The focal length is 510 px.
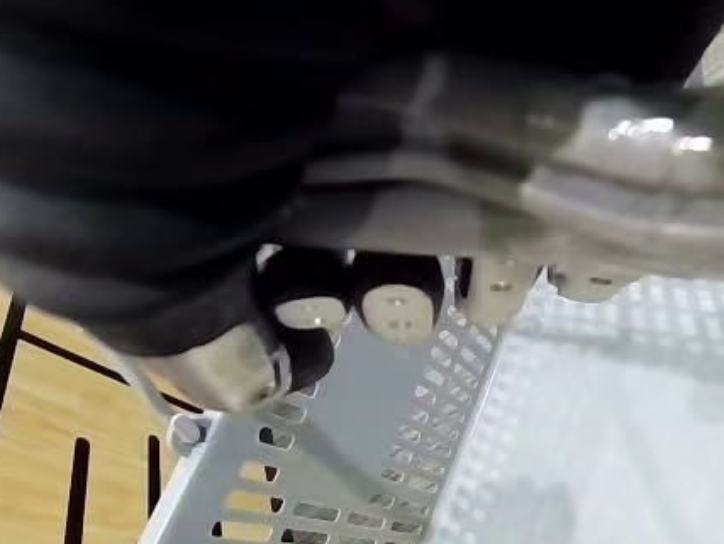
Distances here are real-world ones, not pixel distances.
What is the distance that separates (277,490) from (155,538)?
0.061 meters

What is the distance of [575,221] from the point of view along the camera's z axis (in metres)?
0.061

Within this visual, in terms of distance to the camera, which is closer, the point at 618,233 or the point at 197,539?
the point at 618,233

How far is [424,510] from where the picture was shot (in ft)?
1.019

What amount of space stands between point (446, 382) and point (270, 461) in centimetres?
13.4

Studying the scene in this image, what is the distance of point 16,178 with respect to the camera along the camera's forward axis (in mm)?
55

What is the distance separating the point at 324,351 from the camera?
0.369 feet

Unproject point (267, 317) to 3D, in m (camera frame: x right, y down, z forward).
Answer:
(-0.017, 0.008, 0.092)

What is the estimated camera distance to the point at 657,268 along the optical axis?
6.2 cm

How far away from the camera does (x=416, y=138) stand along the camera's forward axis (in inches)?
2.49

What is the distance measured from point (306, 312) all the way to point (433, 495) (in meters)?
0.264

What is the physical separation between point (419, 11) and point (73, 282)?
0.049 m

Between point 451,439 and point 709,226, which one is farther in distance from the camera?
point 451,439

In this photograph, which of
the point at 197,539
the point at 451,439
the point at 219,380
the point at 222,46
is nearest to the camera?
the point at 222,46

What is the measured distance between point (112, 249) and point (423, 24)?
42 millimetres

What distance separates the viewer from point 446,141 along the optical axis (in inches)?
2.45

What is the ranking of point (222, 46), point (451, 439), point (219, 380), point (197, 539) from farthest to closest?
point (451, 439), point (197, 539), point (219, 380), point (222, 46)

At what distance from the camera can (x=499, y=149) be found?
0.198 feet

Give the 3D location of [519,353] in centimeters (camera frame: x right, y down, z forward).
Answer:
(10.5, 5.4, 33.1)

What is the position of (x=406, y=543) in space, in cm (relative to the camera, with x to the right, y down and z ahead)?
(2.8, 16.9, 30.2)

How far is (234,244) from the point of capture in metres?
0.068

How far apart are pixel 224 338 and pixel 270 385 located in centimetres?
2.2

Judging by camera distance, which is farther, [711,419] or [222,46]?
[711,419]
